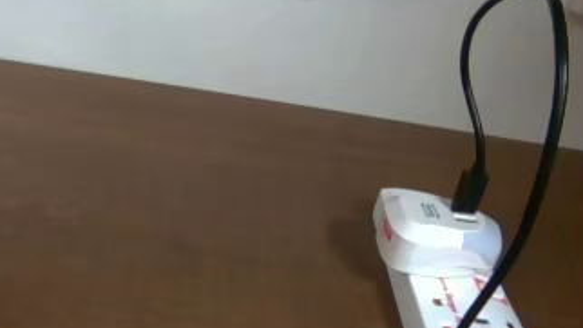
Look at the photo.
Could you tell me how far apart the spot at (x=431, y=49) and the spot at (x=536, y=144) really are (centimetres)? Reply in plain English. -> Looks like 16.6 cm.
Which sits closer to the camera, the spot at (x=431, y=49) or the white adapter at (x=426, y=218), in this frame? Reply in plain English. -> The white adapter at (x=426, y=218) is nearer.
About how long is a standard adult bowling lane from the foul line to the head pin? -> It is about 60 feet, or roughly 18 metres, long.
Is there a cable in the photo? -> Yes, a cable can be seen on the right side of the photo.
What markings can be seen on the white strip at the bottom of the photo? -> It has red markings on its white surface.
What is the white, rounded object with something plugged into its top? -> It looks like a white power adapter.
